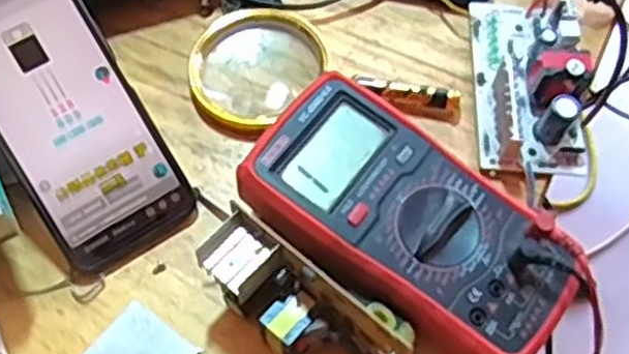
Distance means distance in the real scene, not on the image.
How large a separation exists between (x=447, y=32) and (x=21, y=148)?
277 millimetres

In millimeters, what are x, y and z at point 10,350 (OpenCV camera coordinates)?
(-161, 92, 436)

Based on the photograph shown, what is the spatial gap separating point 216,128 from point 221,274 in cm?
12.4

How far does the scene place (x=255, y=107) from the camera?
498 millimetres

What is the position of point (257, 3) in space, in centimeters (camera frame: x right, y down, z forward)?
(-3.9, -11.7, 52.6)

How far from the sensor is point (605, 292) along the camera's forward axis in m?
1.004

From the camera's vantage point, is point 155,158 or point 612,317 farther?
point 612,317

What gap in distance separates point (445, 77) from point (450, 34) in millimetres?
36

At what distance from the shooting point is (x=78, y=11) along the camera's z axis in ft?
1.458

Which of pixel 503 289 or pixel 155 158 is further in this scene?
pixel 155 158

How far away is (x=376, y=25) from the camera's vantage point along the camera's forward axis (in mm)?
532

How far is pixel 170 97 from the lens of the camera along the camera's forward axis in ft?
1.663

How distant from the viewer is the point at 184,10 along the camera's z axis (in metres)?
0.535

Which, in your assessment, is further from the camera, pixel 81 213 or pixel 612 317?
pixel 612 317

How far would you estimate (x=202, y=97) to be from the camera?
19.74 inches

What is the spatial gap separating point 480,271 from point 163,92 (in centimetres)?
23.2

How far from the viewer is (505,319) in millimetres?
402

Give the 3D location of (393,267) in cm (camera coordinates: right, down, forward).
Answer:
(4.1, 4.6, 40.8)

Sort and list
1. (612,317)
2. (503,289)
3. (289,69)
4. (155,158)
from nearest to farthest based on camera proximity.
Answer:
(503,289) < (155,158) < (289,69) < (612,317)

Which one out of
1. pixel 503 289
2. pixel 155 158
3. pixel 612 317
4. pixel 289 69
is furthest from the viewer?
pixel 612 317

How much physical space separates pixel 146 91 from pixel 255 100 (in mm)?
71

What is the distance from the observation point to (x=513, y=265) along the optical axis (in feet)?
1.352

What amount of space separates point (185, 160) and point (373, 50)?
0.144 metres
